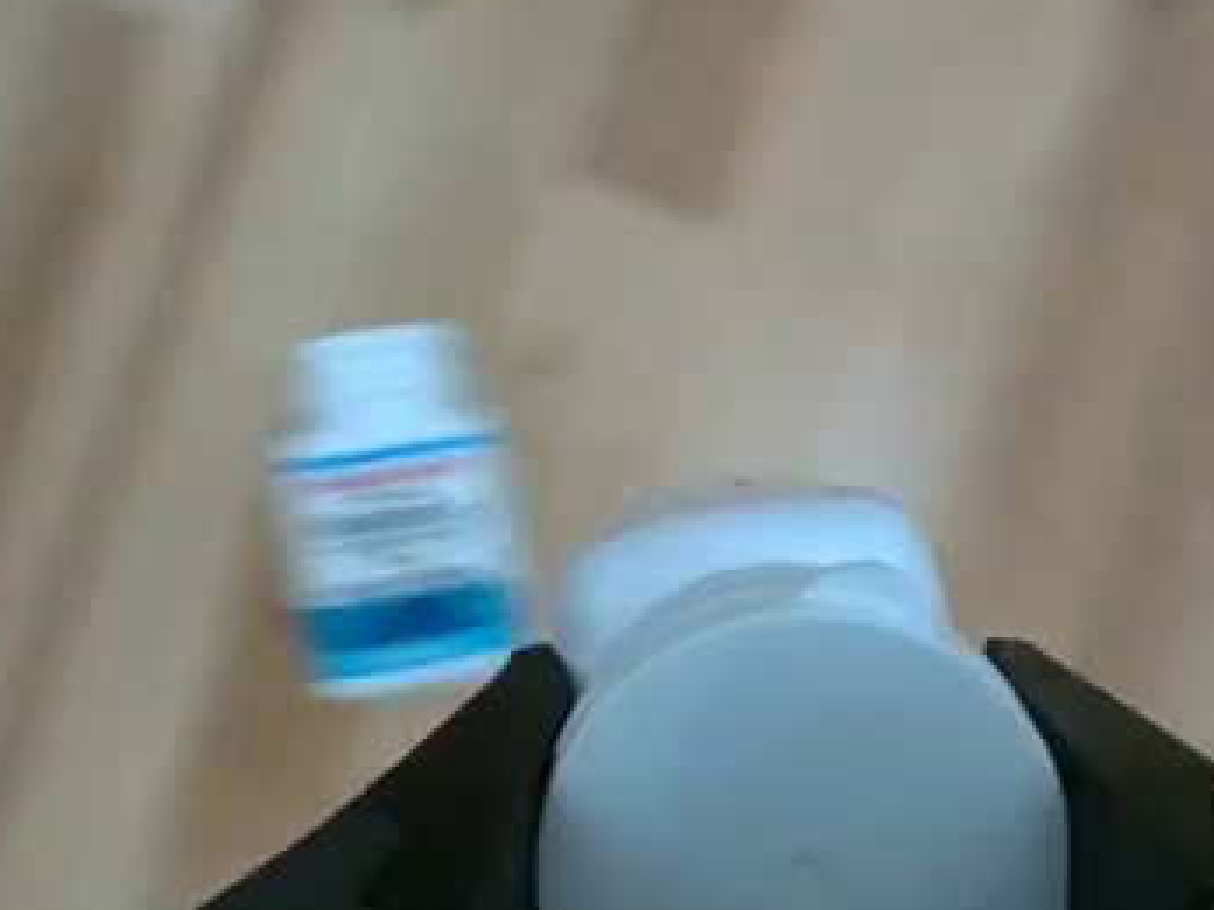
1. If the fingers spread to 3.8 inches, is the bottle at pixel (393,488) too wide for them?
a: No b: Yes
a: No
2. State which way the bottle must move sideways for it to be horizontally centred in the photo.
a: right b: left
a: right
